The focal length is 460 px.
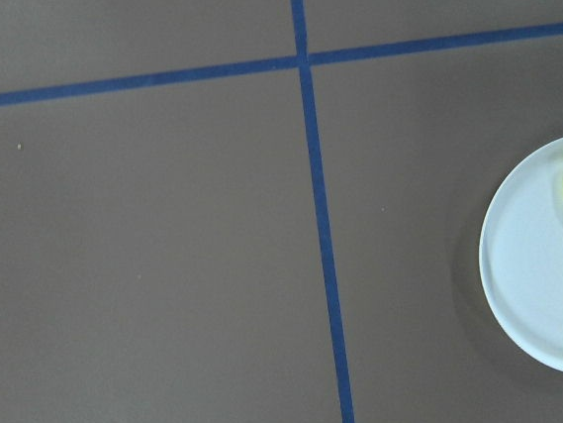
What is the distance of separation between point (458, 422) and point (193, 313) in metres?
0.23

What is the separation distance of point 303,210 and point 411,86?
13.5cm

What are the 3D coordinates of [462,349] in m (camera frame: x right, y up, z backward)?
(0.148, -0.112, -0.373)

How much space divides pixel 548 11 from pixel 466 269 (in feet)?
0.74

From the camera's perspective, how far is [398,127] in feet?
1.23

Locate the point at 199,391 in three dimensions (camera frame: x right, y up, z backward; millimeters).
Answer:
(-66, -146, -375)

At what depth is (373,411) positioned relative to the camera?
37.3 centimetres

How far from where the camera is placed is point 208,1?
37.6 cm

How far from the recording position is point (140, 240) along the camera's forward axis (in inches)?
14.82

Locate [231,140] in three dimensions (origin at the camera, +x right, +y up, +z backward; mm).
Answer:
(-41, 58, -376)

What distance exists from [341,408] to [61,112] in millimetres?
332

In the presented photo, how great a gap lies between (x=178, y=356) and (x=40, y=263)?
0.14 meters

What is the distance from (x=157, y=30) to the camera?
0.38 m

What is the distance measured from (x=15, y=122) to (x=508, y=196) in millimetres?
404

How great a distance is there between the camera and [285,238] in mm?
375

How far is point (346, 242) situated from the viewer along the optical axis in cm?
37.4

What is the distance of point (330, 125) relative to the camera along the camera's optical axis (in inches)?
14.78

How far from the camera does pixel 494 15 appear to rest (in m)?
0.37
